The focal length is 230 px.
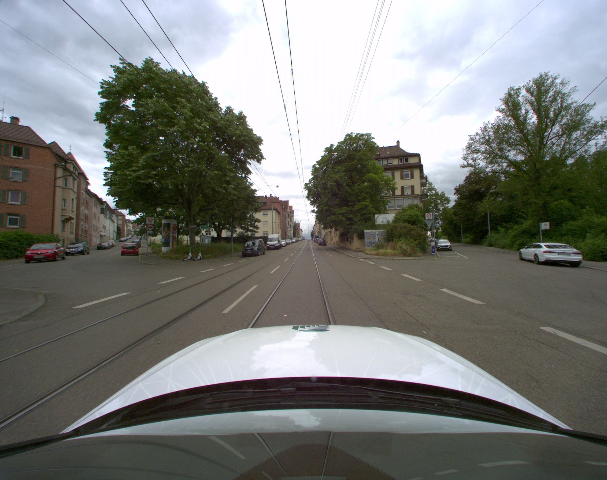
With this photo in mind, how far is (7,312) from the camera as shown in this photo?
516 centimetres

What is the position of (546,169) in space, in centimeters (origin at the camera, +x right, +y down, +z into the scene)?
(2465, -709, 2345)

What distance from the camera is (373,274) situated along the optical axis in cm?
1000

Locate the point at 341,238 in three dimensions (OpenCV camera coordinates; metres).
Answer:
(6.02, 0.05, 40.19)

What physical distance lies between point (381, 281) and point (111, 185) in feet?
67.0

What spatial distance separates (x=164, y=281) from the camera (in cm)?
900

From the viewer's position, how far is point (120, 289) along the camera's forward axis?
7.63m

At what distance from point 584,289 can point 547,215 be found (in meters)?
24.1

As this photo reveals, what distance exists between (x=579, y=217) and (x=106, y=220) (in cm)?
10998

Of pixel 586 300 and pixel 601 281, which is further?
pixel 601 281

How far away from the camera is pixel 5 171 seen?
95.3 ft

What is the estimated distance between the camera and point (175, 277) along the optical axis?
32.7ft

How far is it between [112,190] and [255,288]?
15174mm

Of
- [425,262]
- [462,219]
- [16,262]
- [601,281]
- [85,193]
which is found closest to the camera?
[601,281]

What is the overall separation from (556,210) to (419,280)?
89.3 ft

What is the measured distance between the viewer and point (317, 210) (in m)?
38.6

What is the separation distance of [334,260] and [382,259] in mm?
3993

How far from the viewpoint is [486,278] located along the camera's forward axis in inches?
348

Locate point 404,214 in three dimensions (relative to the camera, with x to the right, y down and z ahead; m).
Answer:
(11.28, -2.81, 26.55)

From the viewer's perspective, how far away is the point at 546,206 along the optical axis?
2517 centimetres

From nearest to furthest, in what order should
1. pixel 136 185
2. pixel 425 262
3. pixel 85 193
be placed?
pixel 425 262, pixel 136 185, pixel 85 193

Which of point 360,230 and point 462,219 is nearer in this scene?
point 360,230

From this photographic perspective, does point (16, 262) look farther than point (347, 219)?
No
